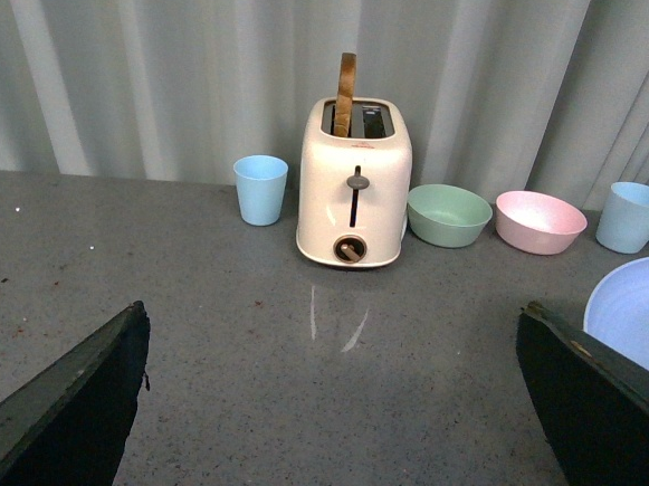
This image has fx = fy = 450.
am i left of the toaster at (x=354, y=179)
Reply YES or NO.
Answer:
YES
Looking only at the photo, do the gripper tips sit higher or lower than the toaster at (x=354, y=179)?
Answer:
The gripper tips are lower in the photo.
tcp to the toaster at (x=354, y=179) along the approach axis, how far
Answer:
Looks like 36.0 cm.
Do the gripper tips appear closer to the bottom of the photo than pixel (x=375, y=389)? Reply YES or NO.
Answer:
NO.
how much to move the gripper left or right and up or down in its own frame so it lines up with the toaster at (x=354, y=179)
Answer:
It's 6.0 cm to the right and 12.8 cm down.
